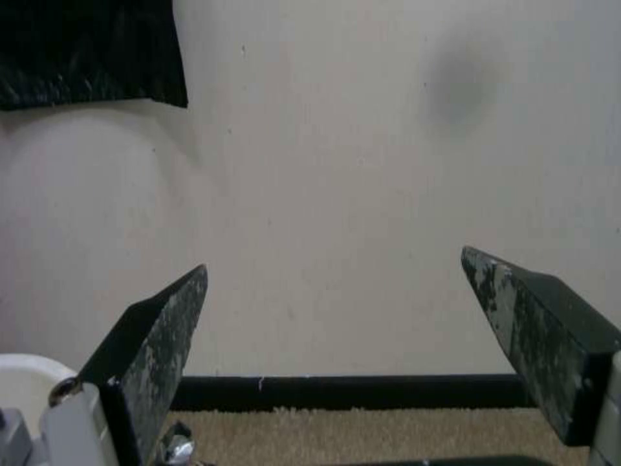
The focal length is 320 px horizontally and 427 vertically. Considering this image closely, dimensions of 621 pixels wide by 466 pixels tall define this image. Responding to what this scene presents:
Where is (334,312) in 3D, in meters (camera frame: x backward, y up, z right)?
(-0.518, -0.095, 0.039)

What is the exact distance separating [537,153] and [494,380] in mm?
315

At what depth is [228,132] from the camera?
0.425 metres

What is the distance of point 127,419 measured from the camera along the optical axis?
0.236ft

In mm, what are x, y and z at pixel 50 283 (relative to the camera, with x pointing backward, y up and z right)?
(-486, -55, -404)

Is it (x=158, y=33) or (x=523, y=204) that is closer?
(x=158, y=33)

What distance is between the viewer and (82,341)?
1.710ft

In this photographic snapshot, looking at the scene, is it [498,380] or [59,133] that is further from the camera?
[498,380]

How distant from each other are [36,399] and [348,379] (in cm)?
43.5

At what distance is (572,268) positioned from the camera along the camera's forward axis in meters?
0.502

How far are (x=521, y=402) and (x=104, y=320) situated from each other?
2.445 ft

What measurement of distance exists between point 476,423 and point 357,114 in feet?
1.495

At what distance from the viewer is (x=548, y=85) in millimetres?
415

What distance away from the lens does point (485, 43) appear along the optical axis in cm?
39.7

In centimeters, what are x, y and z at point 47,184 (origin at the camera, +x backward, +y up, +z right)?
(-43.8, 5.4, -36.8)

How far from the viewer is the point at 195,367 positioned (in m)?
0.546

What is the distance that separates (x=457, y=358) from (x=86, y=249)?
2.027ft

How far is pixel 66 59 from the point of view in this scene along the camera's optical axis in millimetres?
379

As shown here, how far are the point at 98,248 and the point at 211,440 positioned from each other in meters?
0.295

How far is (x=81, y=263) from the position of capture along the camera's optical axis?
478mm

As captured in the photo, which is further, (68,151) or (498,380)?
(498,380)
